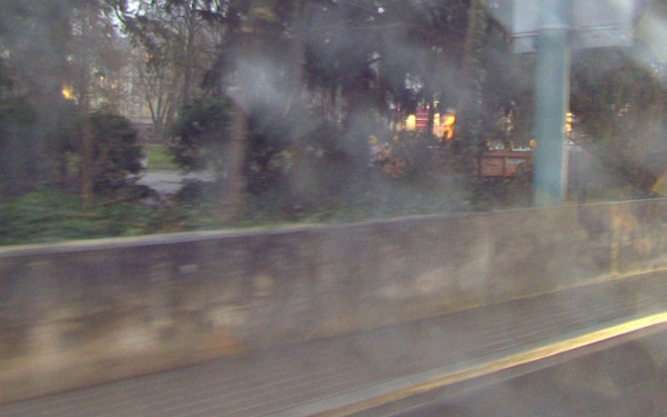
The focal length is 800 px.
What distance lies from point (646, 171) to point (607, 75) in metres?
1.64

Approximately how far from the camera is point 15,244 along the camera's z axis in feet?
18.6

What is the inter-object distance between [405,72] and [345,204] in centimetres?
458

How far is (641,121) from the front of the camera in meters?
12.8

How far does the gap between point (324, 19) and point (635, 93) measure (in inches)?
211

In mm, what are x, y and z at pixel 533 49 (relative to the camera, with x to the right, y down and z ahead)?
(2283, -1763, 9162)

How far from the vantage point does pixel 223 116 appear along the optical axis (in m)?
14.1

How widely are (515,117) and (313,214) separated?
4.61 meters

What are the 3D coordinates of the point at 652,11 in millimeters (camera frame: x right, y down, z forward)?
(6168, -3700, 15596)

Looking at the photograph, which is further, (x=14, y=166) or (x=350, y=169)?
(x=350, y=169)

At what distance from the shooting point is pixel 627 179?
38.5 feet

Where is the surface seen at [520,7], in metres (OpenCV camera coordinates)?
(2.12, -2.20, 9.06)

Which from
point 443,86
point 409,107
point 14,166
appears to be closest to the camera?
point 14,166

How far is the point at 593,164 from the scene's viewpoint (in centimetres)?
1262

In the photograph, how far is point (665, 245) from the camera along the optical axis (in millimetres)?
9251

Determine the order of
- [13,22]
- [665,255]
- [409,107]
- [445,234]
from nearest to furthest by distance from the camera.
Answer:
[445,234]
[13,22]
[665,255]
[409,107]

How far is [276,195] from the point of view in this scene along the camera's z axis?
13.7 meters

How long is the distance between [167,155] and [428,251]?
8744 millimetres

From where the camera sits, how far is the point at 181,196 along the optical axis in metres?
14.7

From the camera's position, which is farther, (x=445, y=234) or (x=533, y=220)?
(x=533, y=220)

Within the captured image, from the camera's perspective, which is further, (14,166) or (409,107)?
(409,107)

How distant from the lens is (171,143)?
14.7 m

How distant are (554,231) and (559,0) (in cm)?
243
